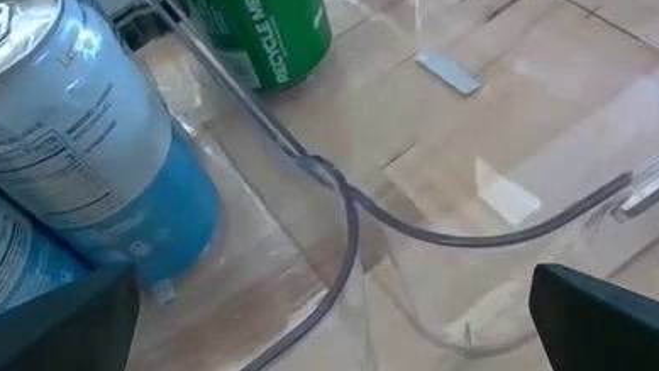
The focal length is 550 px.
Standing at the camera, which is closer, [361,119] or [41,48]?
[41,48]

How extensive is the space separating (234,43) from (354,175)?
9.8 centimetres

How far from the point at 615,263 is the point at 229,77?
22.0 centimetres

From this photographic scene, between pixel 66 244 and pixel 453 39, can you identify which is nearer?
pixel 66 244

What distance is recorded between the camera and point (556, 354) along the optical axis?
101 mm

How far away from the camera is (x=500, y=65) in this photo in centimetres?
28.3

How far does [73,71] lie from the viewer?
166 millimetres

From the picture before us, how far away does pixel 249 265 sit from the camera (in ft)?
0.812

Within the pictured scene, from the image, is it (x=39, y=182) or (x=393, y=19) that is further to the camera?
(x=393, y=19)

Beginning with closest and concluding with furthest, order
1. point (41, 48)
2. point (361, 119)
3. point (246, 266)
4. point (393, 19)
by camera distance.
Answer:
point (41, 48)
point (246, 266)
point (361, 119)
point (393, 19)

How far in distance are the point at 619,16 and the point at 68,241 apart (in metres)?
0.279

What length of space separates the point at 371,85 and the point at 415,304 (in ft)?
0.408

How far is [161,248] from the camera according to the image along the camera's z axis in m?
0.224

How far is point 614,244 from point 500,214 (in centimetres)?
4.3

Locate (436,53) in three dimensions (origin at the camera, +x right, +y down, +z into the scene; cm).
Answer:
(5.6, -7.0, 29.7)

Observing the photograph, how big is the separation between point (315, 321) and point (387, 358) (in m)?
0.033

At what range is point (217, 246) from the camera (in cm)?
25.7

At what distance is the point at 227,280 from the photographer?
245mm

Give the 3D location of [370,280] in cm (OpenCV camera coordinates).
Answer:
(1.7, 4.0, 23.1)

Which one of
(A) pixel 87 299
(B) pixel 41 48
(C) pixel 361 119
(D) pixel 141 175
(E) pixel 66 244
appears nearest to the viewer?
(A) pixel 87 299

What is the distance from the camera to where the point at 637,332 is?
8.1cm

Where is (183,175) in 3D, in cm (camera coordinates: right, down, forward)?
(-6.0, -0.4, 22.2)

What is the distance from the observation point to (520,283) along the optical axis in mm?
217
